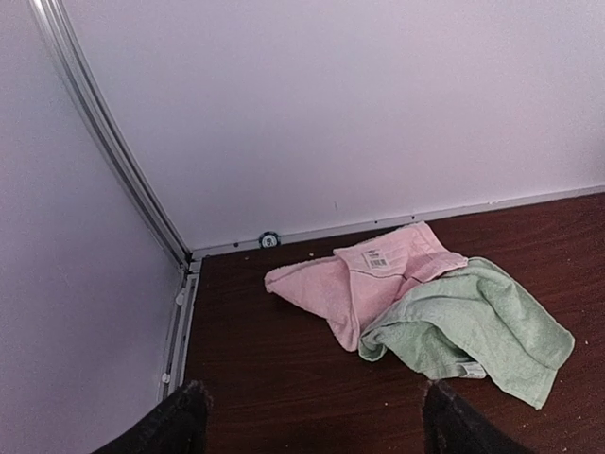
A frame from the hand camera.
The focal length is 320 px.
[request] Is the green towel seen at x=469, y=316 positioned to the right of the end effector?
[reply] yes
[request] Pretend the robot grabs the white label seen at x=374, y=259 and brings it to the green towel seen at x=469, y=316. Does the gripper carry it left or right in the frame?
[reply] right
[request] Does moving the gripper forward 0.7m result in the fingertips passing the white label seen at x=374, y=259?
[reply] yes
